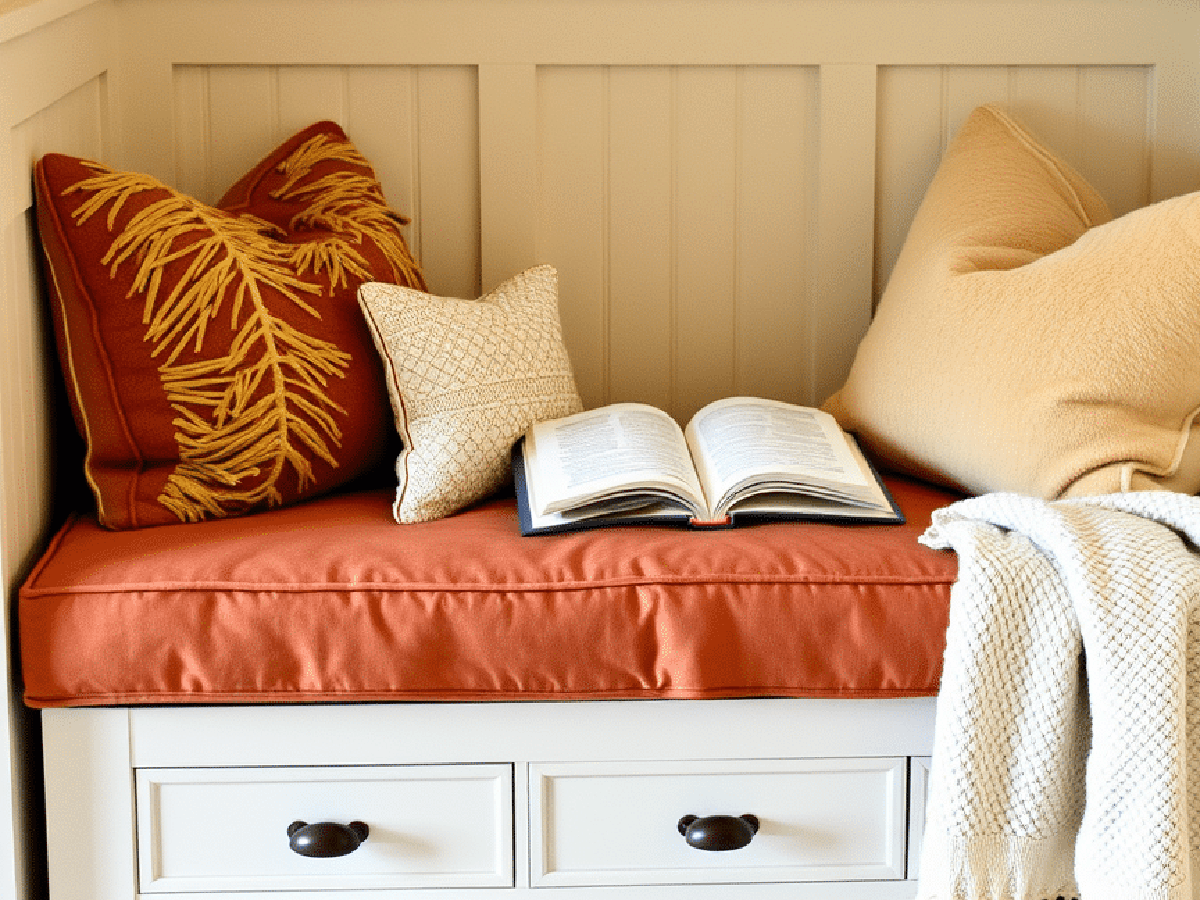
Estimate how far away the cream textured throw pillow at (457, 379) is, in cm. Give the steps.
Endpoints: (390, 284), (431, 520)
Physical span ≈ 25.2 cm
Span in the image = sqrt((431 - 390)^2 + (520 - 284)^2) = 240 px
Focal length ≈ 2030 px
Distance from the camera = focal length * physical span / span in the image = 2030 * 25.2 / 240 = 213.2 cm
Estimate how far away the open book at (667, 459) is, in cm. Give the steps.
Endpoints: (514, 469), (866, 459)
Physical span ≈ 35.5 cm
Span in the image = sqrt((866 - 514)^2 + (469 - 459)^2) = 352 px
Distance from the camera = focal length * physical span / span in the image = 2030 * 35.5 / 352 = 204.7 cm
